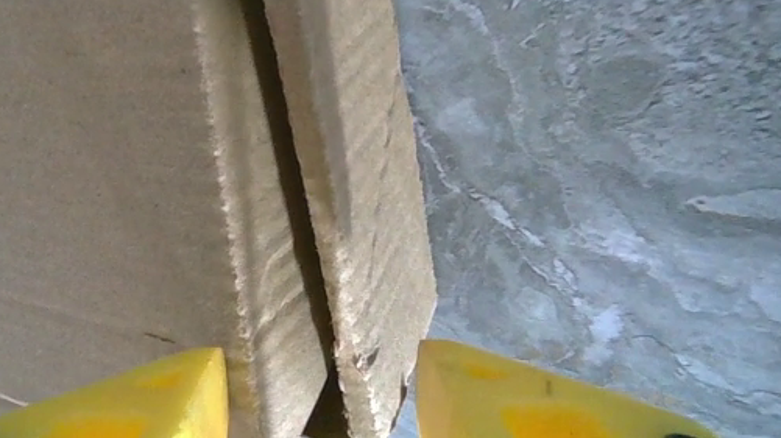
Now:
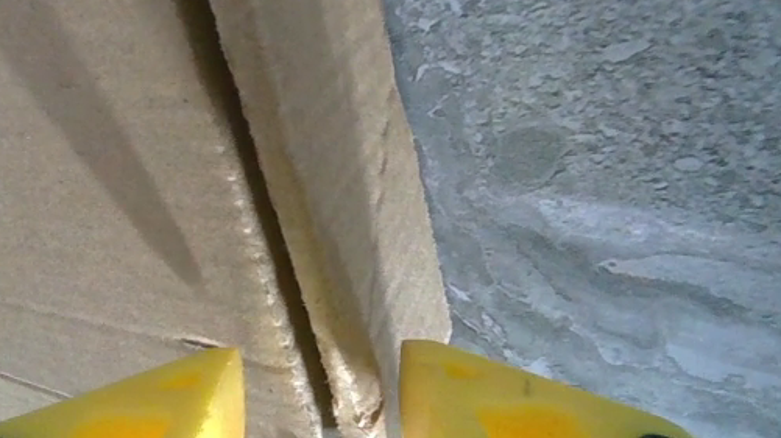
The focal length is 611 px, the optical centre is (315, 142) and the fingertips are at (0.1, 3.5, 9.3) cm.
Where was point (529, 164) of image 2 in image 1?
[622, 95]
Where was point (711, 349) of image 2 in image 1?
out of view
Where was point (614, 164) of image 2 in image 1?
[715, 93]
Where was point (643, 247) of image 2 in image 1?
[736, 182]
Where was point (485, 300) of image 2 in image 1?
[559, 244]
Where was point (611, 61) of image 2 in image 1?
out of view
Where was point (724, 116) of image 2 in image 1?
out of view
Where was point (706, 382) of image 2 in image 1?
out of view
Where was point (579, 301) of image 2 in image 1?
[660, 243]
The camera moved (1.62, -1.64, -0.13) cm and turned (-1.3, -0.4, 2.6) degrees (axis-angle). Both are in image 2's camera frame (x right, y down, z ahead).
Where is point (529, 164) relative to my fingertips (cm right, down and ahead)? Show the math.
Match in image 1: (622, 95)
Lens distortion: small
Without the rotation = (622, 95) rotated by (1.3, 0.4, -2.6) degrees = (625, 67)
Shift in y = 67 - 164 = -97 px
Pixels from centre = 67 - 142 = -75 px
Depth = (focal length * move down - pixels from centre * move ahead) / shift = (611 * (-1.64) - (-75) * (-0.13)) / (-97) = (-1002.04 - 9.75) / (-97) = -1011.79 / (-97) = 10.4 cm
Right of the camera = (x - centre x) * depth / focal length = (529 - 315) * 10.4 / 611 = 3.6 cm
Down from the camera = (y - centre y) * depth / focal length = (164 - 142) * 10.4 / 611 = 0.4 cm
Offset = (right, down, depth) - fingertips = (3.6, 0.4, 10.4) - (0.1, 3.5, 9.3) = (3.5, -3.1, 1.1) cm
If I closed now, would that point be between the fingertips? no
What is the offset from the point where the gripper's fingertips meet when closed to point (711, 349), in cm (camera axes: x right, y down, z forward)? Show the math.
Match in image 1: out of view, so can't triangulate
Depth ~ 10.4 cm
Right of the camera = (x - centre x) * depth / focal length = (711 - 315) * 10.4 / 611 = 6.7 cm
Down from the camera = (y - centre y) * depth / focal length = (349 - 142) * 10.4 / 611 = 3.5 cm
Offset = (right, down, depth) - fingertips = (6.7, 3.5, 10.4) - (0.1, 3.5, 9.3) = (6.6, 0.0, 1.1) cm
If I closed now, would that point be between the fingertips? no
